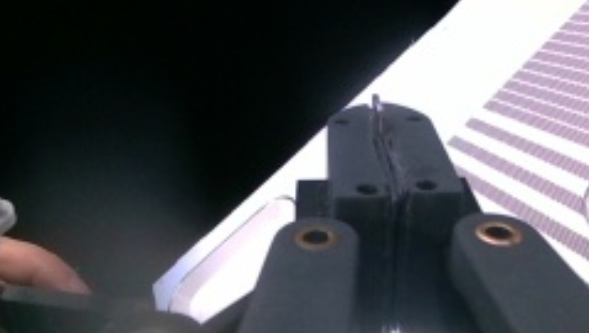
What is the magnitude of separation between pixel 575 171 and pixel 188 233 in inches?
45.87

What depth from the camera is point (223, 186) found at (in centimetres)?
139.8

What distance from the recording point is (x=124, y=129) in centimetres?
125.6

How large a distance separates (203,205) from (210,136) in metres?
0.183

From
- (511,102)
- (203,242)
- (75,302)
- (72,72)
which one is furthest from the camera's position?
(72,72)

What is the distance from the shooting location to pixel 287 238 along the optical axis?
0.238ft

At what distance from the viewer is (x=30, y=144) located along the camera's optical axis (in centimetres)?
119.6

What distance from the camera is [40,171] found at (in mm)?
1223

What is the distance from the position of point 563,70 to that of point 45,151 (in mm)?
1106

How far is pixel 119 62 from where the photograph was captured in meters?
1.201

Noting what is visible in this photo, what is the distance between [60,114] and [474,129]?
1011 millimetres

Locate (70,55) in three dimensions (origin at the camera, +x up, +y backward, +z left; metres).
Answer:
(0.240, -1.158, 0.480)

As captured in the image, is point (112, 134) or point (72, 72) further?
point (112, 134)

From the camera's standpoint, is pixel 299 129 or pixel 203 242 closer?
pixel 203 242

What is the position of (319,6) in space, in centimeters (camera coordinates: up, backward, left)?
(41.1, -134.1, -6.4)

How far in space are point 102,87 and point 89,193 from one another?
25.3cm

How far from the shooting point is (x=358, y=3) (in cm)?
138.4

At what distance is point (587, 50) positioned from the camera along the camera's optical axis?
0.410m

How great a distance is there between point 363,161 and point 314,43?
1318mm

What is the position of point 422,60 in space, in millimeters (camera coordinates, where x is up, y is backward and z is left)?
(114, -562, -139)

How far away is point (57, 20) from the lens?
112.4 centimetres

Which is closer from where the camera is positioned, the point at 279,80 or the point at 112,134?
the point at 112,134

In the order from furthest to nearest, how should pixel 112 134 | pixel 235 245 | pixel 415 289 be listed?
pixel 112 134 → pixel 235 245 → pixel 415 289
